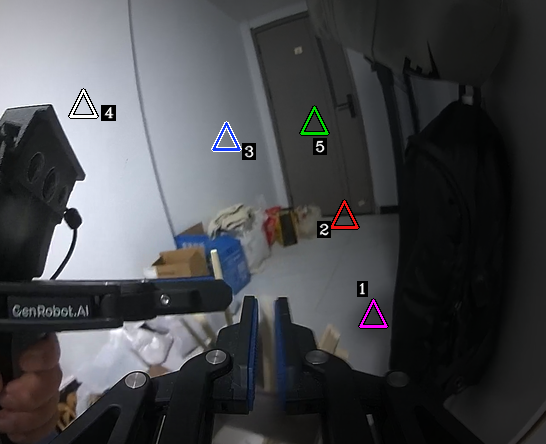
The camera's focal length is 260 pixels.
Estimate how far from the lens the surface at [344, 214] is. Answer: It's roughly 2.39 m from the lens.
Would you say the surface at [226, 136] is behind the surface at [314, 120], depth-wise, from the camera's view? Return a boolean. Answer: false
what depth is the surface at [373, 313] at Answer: It's roughly 0.99 m from the lens.
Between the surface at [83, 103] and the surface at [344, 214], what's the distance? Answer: About 2.20 m.
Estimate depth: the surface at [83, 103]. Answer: Estimated at 0.85 m.
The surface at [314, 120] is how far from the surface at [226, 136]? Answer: roughly 0.86 m
